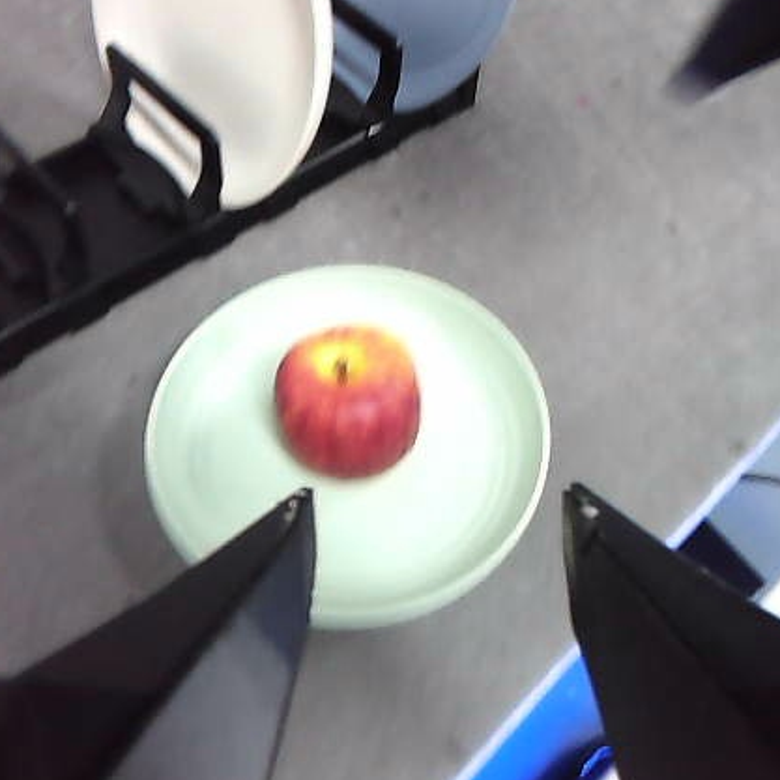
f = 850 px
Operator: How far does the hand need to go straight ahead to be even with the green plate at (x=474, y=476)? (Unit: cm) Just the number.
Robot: 26.8
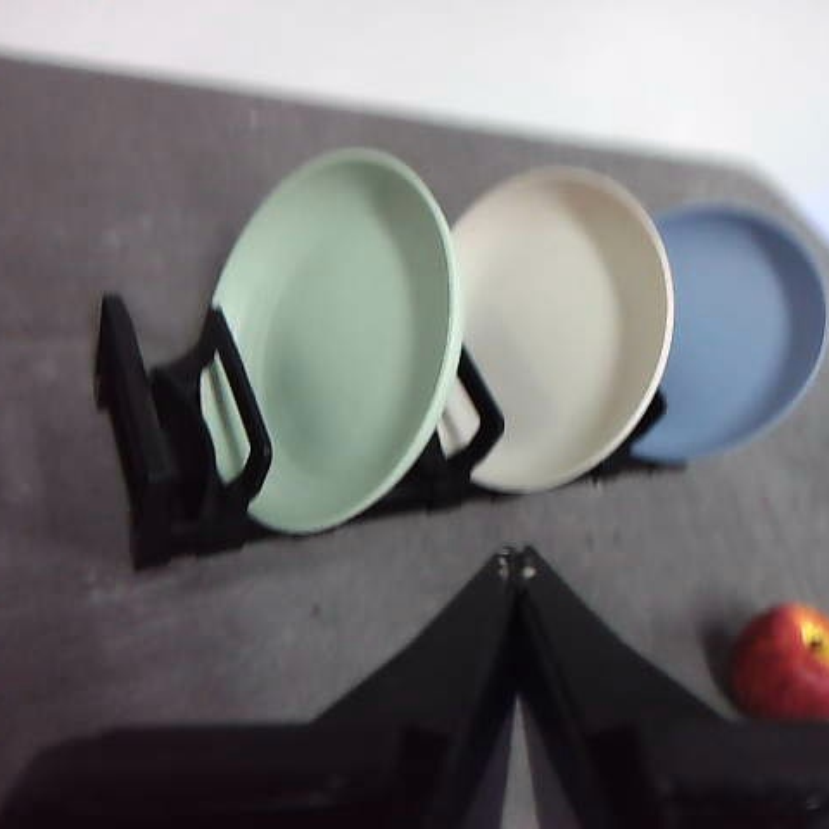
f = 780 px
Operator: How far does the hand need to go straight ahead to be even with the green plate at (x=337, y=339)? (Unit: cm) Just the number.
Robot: 29.5
